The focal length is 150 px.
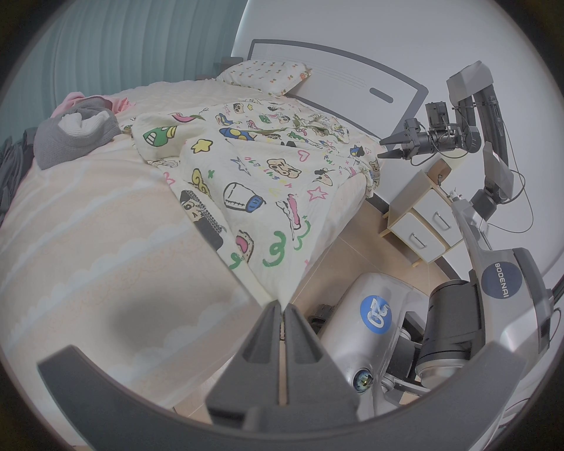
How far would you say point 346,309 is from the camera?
0.305m

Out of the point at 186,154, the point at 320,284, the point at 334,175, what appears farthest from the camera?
the point at 320,284

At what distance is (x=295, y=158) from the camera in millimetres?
220

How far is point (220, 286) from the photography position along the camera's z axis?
0.328ft

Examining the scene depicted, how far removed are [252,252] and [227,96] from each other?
673mm

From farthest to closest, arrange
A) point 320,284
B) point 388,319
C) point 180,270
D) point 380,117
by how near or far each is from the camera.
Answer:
point 380,117 → point 320,284 → point 388,319 → point 180,270

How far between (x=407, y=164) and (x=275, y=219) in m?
1.144

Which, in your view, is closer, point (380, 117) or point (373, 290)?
point (373, 290)

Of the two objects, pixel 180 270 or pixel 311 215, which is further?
pixel 311 215

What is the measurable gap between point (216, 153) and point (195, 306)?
130mm

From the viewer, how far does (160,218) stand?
0.109 m

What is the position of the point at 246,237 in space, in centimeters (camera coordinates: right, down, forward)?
(-2.5, 0.9, 10.7)

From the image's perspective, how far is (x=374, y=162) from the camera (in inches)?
15.06

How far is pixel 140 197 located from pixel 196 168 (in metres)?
0.062

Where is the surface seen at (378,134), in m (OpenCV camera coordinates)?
(0.589, -0.550, 0.738)

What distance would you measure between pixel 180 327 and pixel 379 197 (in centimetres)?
126.1

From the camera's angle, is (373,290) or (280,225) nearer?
(280,225)

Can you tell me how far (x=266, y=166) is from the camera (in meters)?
0.182

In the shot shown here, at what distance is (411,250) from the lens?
871 mm

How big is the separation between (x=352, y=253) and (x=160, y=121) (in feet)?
2.709

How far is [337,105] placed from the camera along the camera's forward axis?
0.794 m

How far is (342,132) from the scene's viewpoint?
403 millimetres

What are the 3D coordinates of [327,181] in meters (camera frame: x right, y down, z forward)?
(0.062, -0.060, 0.197)
